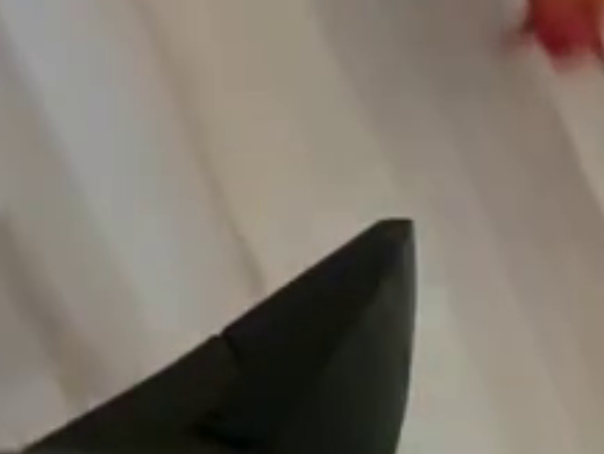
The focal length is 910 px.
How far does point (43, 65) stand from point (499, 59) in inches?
5.16

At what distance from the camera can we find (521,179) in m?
0.194

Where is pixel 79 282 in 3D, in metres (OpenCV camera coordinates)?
(-0.059, 0.014, 0.277)

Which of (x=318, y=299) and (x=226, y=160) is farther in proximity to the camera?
(x=226, y=160)

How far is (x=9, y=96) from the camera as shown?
272 mm

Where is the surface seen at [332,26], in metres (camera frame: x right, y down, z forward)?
(0.007, -0.046, 0.209)

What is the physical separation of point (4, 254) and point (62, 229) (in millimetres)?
25

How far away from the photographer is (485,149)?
0.196m

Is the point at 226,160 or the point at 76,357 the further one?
the point at 76,357

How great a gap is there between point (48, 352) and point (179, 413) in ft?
0.767

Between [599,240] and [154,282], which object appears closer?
[599,240]

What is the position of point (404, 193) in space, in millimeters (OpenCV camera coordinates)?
(24, -8, 211)

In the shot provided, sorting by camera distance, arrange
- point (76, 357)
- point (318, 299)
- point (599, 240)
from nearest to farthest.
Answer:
point (318, 299)
point (599, 240)
point (76, 357)

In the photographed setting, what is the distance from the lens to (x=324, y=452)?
0.246 feet

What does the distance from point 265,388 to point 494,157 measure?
0.136m

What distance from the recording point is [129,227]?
0.262 metres

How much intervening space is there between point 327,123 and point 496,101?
0.044 m

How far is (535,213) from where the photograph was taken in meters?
0.194

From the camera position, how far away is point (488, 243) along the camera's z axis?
7.99 inches

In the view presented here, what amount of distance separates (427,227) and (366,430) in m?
0.127

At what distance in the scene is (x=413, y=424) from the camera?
9.01 inches

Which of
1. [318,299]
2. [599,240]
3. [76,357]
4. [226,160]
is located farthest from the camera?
[76,357]

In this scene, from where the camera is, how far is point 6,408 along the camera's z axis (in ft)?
1.015
